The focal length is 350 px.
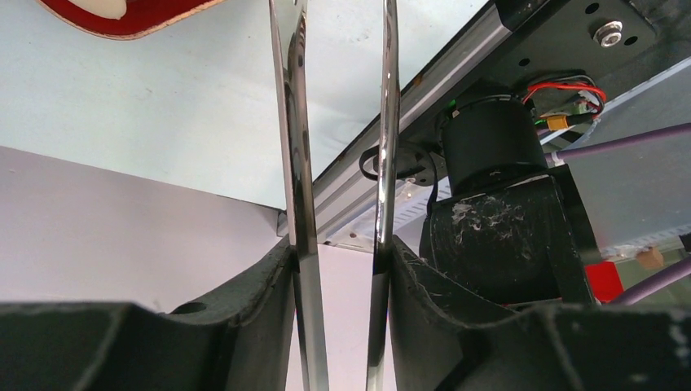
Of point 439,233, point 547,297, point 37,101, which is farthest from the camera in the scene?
point 37,101

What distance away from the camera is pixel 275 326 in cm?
8.5

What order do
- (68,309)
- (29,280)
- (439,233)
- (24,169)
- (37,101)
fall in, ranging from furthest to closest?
1. (24,169)
2. (29,280)
3. (37,101)
4. (439,233)
5. (68,309)

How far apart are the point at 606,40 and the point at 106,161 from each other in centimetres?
39.8

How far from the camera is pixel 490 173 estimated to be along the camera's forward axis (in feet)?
0.708

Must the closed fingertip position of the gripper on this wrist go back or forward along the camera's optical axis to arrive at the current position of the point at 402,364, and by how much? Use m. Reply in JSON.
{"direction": "back", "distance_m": 0.056}

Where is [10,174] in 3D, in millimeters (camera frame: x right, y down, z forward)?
(-339, -22, 349)

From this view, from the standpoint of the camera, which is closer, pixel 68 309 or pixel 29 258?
pixel 68 309

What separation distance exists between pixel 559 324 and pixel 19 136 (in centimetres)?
39.0

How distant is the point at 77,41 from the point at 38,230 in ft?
0.774

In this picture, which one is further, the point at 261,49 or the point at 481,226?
the point at 261,49

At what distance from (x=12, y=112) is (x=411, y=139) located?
1.004 ft

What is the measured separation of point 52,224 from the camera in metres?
0.351

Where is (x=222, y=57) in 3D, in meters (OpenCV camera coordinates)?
(-0.079, -0.088, 0.219)

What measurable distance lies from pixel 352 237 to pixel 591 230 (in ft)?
1.089

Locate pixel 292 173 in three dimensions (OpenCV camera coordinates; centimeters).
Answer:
(-1.8, -0.7, 11.3)

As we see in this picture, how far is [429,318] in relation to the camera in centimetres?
6.4

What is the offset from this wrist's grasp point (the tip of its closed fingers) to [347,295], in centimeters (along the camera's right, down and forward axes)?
(0.2, 12.2, 34.6)

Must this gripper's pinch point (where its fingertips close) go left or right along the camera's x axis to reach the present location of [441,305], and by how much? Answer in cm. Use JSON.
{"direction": "right", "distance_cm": 2.2}

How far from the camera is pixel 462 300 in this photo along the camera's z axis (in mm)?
77

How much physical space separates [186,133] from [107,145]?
75mm

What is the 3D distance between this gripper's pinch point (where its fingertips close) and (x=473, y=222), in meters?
0.075

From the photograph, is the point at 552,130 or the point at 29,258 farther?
the point at 29,258

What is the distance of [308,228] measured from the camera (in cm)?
11.8

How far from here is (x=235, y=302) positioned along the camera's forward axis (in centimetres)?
7.4

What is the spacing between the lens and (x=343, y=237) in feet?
1.564

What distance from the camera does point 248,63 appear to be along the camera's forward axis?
8.82 inches
